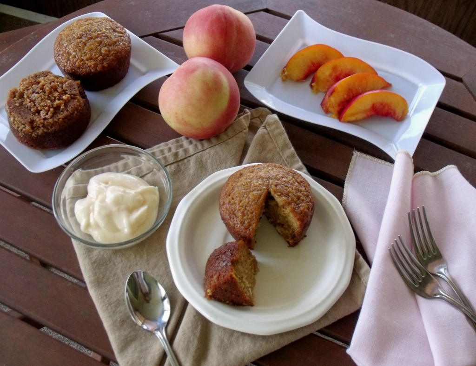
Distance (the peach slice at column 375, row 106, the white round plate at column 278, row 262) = 19 centimetres
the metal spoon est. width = 3 centimetres
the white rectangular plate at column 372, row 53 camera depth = 61 centimetres
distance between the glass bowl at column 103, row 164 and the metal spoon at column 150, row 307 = 15 centimetres
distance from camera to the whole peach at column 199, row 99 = 53 centimetres
